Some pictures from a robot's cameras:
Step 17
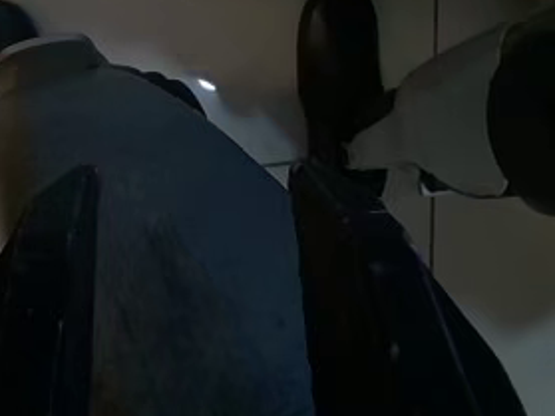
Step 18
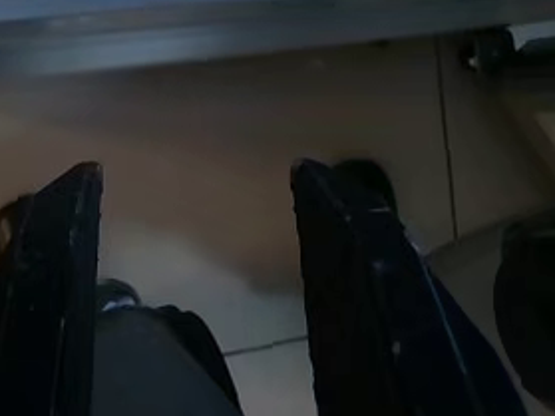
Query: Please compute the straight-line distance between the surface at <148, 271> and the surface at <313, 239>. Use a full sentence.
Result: From the surface at <148, 271> to the surface at <313, 239> it is 55.7 cm.
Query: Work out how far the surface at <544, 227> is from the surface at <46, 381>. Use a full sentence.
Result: From the surface at <544, 227> to the surface at <46, 381> it is 35.6 cm.
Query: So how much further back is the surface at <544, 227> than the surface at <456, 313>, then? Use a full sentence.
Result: Behind the surface at <456, 313>, at a greater camera distance, sits the surface at <544, 227>, by 31.5 cm.
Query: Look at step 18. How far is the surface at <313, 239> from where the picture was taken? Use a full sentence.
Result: The picture puts the surface at <313, 239> at a depth of 10.5 cm.
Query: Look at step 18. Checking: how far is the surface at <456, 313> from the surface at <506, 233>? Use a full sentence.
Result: The direct distance between the surface at <456, 313> and the surface at <506, 233> works out to 34.9 cm.
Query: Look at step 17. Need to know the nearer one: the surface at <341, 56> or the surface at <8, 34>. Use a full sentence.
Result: Comparing the surface at <341, 56> and the surface at <8, 34>, the smaller distance from the camera belongs to the surface at <8, 34>.
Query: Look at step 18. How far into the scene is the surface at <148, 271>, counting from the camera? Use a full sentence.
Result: The depth at the surface at <148, 271> is 65.0 cm.
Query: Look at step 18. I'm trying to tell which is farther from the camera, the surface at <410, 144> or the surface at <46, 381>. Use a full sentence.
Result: Comparing the surface at <410, 144> with the surface at <46, 381>, the object at greater depth is the surface at <410, 144>.
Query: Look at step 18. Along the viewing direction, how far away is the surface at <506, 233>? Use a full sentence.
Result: The surface at <506, 233> lies at roughly 42.2 cm from the camera.
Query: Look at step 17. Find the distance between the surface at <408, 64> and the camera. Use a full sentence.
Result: From the lens, the surface at <408, 64> is about 69.6 cm away.
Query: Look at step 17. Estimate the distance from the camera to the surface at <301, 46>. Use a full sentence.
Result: From the lens, the surface at <301, 46> is about 65.3 cm away.
